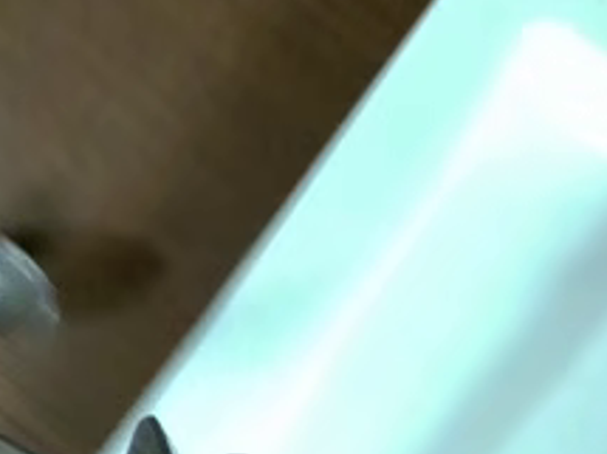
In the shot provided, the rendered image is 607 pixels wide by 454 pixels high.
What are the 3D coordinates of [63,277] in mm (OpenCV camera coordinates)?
(-69, 14, 256)

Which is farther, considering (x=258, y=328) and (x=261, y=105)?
(x=261, y=105)

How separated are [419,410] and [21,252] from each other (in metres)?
0.118

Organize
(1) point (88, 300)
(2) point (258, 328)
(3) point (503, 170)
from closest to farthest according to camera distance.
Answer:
(2) point (258, 328)
(3) point (503, 170)
(1) point (88, 300)

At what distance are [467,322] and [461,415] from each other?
0.025m

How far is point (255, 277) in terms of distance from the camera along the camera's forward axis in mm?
198

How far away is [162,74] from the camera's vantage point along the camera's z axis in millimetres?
244

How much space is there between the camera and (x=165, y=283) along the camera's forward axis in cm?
25.2

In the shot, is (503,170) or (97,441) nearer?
(503,170)

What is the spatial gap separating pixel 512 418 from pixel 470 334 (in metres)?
0.024

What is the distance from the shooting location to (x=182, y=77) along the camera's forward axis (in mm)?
243

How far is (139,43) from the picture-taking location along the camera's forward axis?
24.3 cm

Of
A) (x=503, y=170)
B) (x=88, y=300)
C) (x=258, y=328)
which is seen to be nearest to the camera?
(x=258, y=328)

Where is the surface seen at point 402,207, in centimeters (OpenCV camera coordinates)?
(2.4, -0.5, 23.9)

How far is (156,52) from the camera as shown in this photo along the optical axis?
243 mm

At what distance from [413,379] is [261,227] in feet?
0.185

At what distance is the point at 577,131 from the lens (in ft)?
0.758

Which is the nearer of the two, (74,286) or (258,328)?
(258,328)

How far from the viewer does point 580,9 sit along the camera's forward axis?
182 millimetres

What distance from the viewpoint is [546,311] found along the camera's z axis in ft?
0.784

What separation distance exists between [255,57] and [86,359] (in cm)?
9.8

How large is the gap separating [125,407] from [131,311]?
0.091ft

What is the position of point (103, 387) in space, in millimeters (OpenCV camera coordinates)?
(-58, 46, 259)
